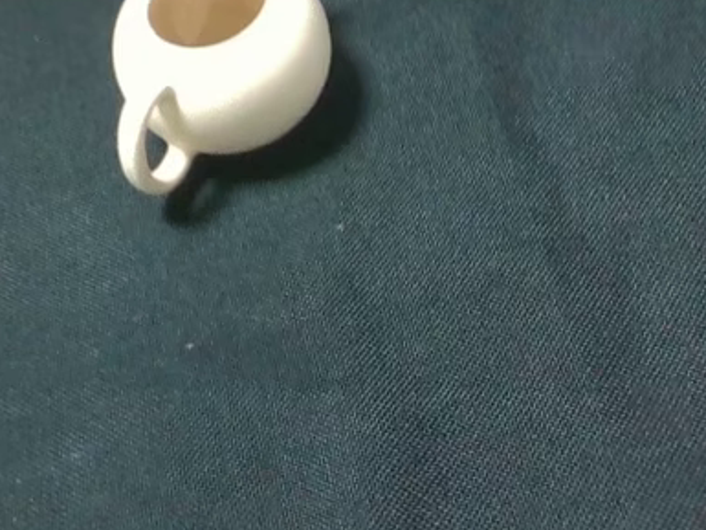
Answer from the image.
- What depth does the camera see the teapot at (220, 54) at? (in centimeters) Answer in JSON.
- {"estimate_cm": 41.5}
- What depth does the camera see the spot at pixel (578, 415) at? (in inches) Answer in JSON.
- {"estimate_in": 15.3}
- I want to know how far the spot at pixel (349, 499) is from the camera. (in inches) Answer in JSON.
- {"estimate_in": 15.0}
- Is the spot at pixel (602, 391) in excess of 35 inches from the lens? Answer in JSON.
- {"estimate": false}
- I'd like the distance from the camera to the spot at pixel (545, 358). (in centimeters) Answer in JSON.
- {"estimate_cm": 40.1}
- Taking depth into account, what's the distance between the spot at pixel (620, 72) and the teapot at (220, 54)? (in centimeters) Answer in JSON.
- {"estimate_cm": 16.5}
